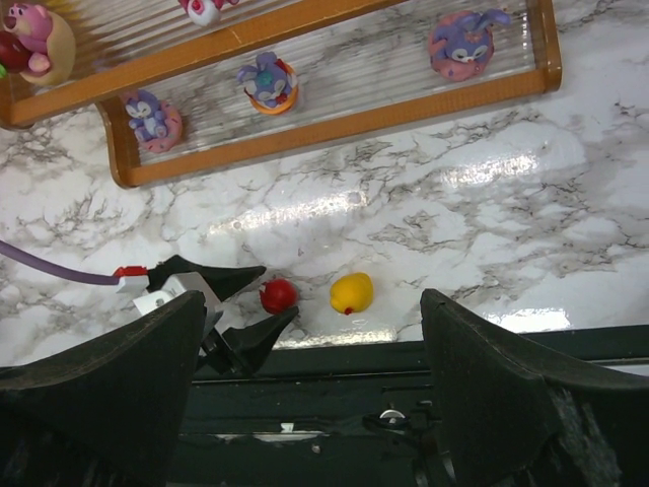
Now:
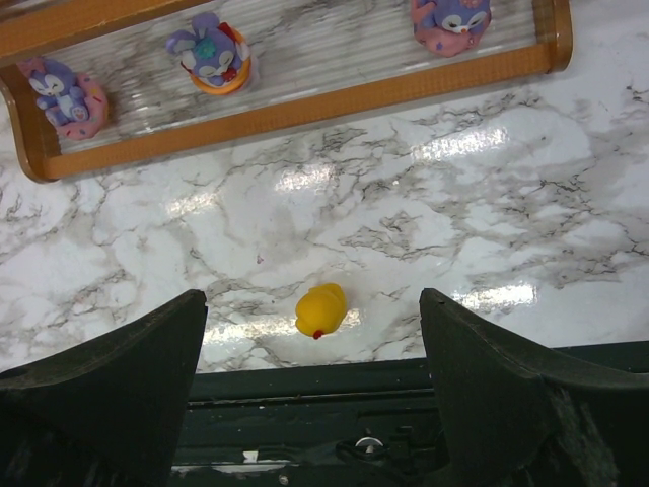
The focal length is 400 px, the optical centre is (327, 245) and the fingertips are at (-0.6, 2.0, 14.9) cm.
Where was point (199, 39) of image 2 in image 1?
[260, 71]
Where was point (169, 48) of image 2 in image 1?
[239, 78]
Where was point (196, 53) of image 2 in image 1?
[257, 82]
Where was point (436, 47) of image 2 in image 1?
[448, 74]
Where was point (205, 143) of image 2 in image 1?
[258, 155]
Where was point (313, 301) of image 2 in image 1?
[344, 289]
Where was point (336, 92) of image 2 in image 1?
[367, 112]
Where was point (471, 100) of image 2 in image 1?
[480, 117]
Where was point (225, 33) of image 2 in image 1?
[279, 67]
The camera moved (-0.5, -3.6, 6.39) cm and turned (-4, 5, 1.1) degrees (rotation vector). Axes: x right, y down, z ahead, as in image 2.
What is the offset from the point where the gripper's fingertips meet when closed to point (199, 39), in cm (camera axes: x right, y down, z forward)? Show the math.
Match in image 1: (260, 71)
Lens distortion: small
With the camera's turn undone = (260, 71) rotated by (4, -5, -1.1) degrees = (217, 35)
Shift in x = 217 − 199 = 18 px
Pixels from centre = 217 − 327 = -110 px
Depth = (focal length × move right − pixels from centre × move ahead) / shift = (400 × (-0.5) − (-110) × 6.39) / 18 = (-200 − (-702.9)) / 18 = 502.9 / 18 = 27.9 cm
Right of the camera ≈ -9.0 cm
Down from the camera ≈ -14.6 cm
Offset = (right, down, depth) − fingertips = (-9.0, -14.6, 27.9) − (-0.6, 2.0, 14.9) = (-8.4, -16.6, 13.0) cm
Between the fingers? no
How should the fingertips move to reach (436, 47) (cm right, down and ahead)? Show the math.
Match in image 1: (448, 74)
Lens distortion: small
With the camera's turn undone = (448, 74) rotated by (4, -5, -1.1) degrees = (411, 42)
Shift in x = 411 − 436 = -25 px
Pixels from centre = 411 − 327 = 84 px
Depth = (focal length × move right − pixels from centre × move ahead) / shift = (400 × (-0.5) − 84 × 6.39) / (-25) = (-200 − 536.76) / (-25) = -736.76 / (-25) = 29.5 cm
Right of the camera ≈ 8.2 cm
Down from the camera ≈ -14.8 cm
Offset = (right, down, depth) − fingertips = (8.2, -14.8, 29.5) − (-0.6, 2.0, 14.9) = (8.8, -16.8, 14.6) cm
Between the fingers? no
